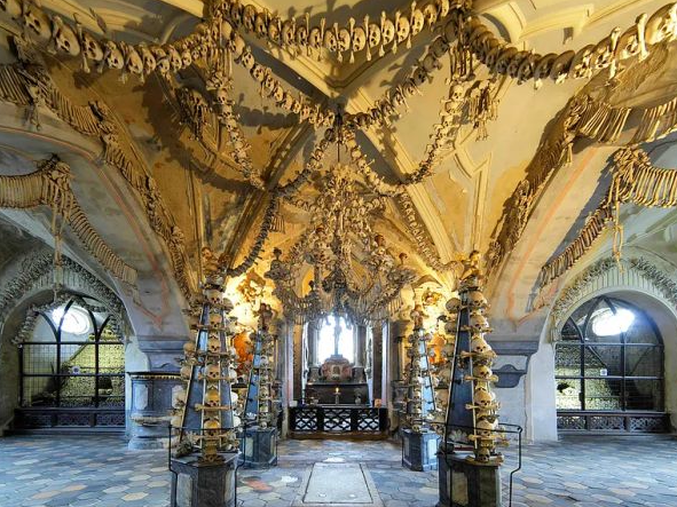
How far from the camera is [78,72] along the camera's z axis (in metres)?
5.45

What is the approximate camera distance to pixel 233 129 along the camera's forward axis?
15.6ft

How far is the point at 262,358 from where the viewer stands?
7.50 metres

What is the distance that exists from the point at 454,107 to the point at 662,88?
86.6 inches

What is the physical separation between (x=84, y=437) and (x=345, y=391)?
20.8 ft

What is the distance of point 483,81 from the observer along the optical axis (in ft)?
15.9

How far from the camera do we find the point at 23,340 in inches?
437

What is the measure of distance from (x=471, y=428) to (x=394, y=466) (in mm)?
2778

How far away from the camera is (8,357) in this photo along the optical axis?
1084cm

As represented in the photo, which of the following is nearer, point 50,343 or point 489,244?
point 489,244

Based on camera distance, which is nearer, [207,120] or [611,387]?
[207,120]

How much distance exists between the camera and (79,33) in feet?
10.4

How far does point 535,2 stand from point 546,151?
7.89 ft

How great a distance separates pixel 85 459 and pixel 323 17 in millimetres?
7355

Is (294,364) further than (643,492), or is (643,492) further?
(294,364)

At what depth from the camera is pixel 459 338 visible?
5128mm

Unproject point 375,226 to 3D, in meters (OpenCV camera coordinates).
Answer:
(0.69, -0.51, 8.97)

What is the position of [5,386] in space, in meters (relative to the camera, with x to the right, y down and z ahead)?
(-7.35, 2.93, 10.62)

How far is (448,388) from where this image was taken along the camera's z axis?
5235mm

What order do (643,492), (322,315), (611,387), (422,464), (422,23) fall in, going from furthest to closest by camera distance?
(611,387) → (322,315) → (422,464) → (643,492) → (422,23)

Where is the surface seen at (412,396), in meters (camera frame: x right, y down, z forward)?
(1.16, 2.23, 7.44)

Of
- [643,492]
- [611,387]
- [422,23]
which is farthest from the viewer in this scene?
[611,387]

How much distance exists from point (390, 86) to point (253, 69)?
195cm
